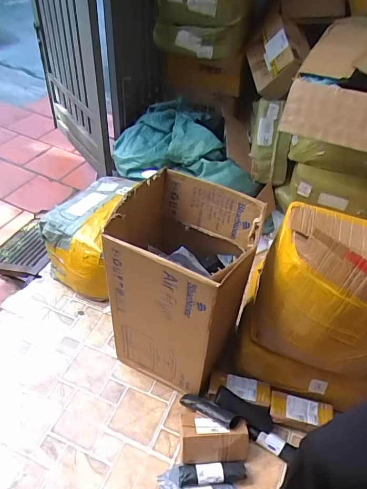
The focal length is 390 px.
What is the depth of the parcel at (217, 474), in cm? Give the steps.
Edges: (179, 477), (246, 471)
Physical size ≈ 20.2 cm
Size in pixels = sqrt((246 - 179)^2 + (477 - 471)^2) = 67 px
Depth = focal length * physical size / size in pixels = 390 * 20.2 / 67 = 117.6 cm
